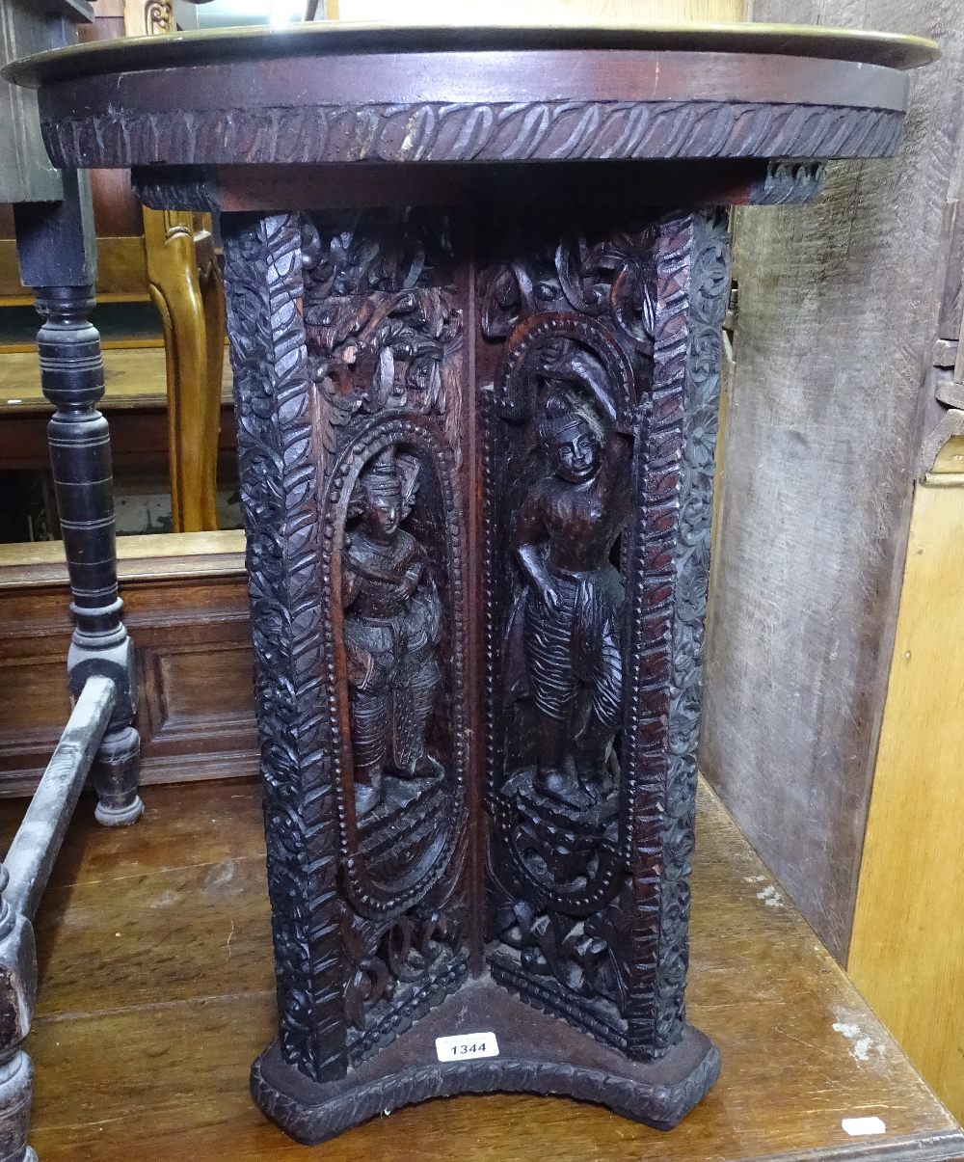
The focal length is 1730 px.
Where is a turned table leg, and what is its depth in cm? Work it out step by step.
Location: (84, 473)
Endpoints: (66, 175), (120, 822)
Span in pixels = √((120 − 66)² + (822 − 175)²) = 649 px
Real span ≈ 44.1 cm
Depth = focal length × real span ÷ span in pixels = 1730 × 44.1 ÷ 649 = 117.6 cm
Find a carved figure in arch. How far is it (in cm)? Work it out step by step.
Location: (573, 579)
Endpoints: (573, 802), (576, 349)
Span in pixels = √((576 − 573)² + (802 − 349)²) = 453 px
Real span ≈ 24.4 cm
Depth = focal length × real span ÷ span in pixels = 1730 × 24.4 ÷ 453 = 93.2 cm
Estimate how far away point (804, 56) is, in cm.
75.8
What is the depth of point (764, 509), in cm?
118.0
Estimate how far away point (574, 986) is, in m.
1.00
